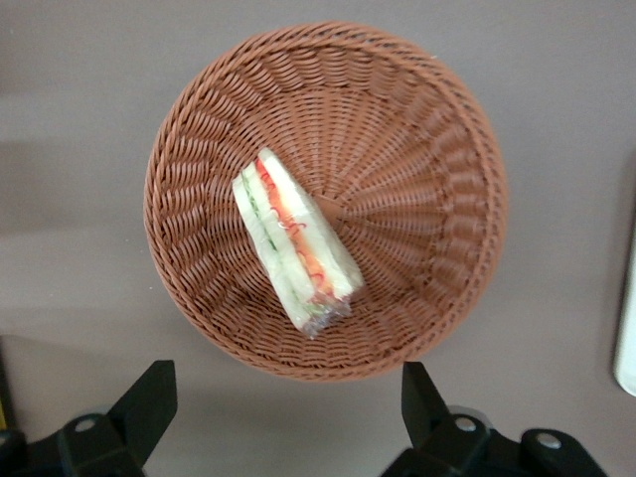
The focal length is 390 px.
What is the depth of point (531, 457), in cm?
9.1
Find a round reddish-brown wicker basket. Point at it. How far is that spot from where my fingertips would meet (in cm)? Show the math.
Where the fingertips would meet: pixel (292, 367), depth ≈ 16.3 cm
Round reddish-brown wicker basket: pixel (437, 150), depth ≈ 33.0 cm
Ahead = object depth − fingertip depth = 33.0 − 16.3 = 16.7 cm
Right of the fingertips ≈ 11.2 cm
Down from the fingertips ≈ -13.2 cm
Total distance = √(ahead² + right² + down²) = √(16.7² + 11.2² + (-13.2)²) = 24.1 cm
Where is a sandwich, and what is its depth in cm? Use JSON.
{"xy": [295, 241], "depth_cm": 27.3}
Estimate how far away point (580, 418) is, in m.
0.41
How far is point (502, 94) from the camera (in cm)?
33.7
